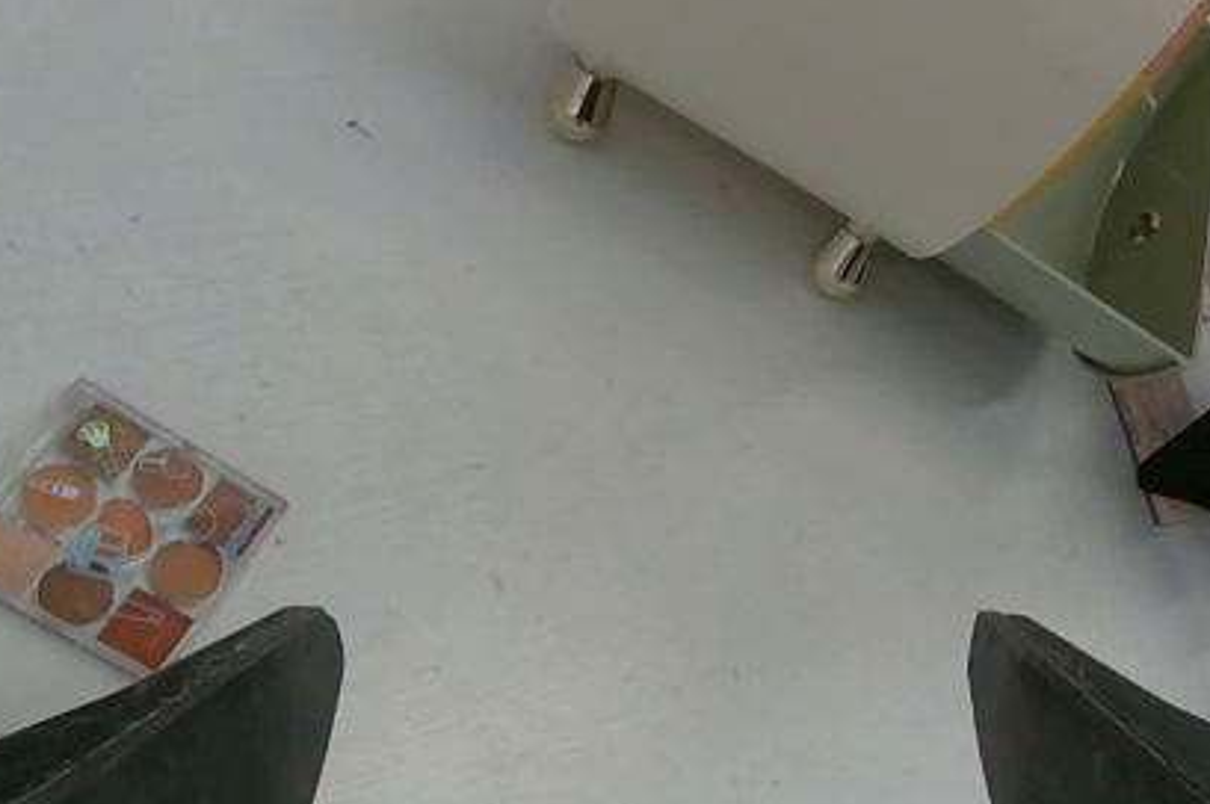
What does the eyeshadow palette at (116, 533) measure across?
6.8 cm
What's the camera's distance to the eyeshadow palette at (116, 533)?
33.3 cm
